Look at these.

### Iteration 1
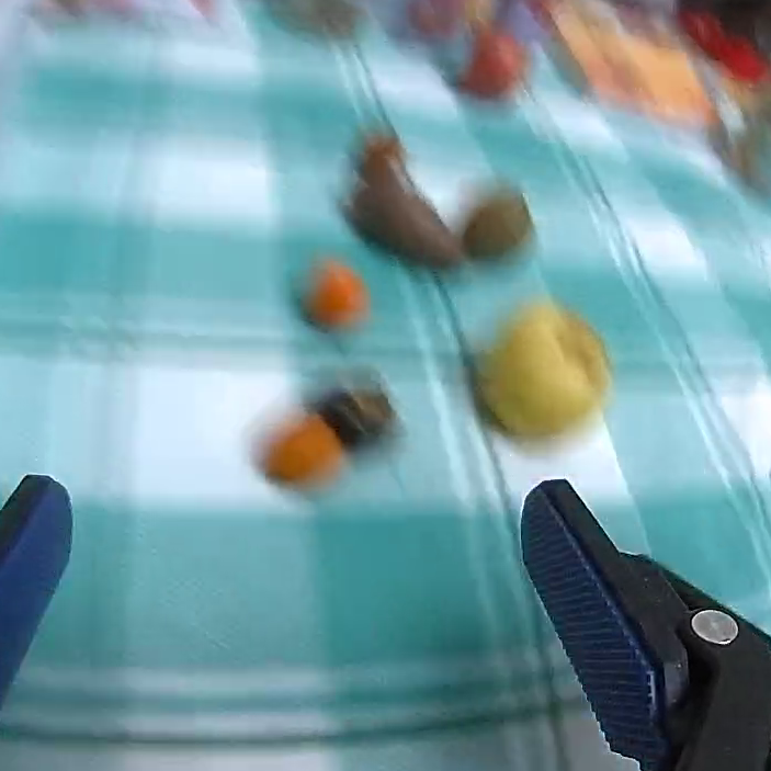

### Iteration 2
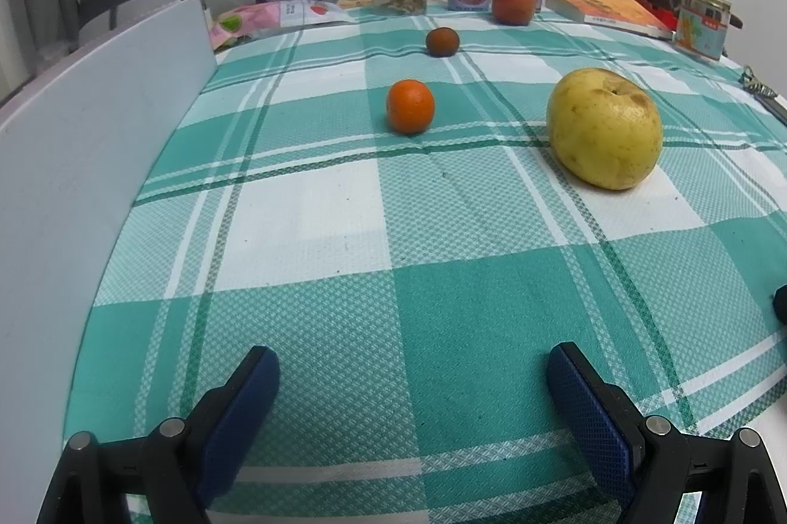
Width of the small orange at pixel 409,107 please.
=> The real width of the small orange at pixel 409,107 is roughly 1.1 inches.
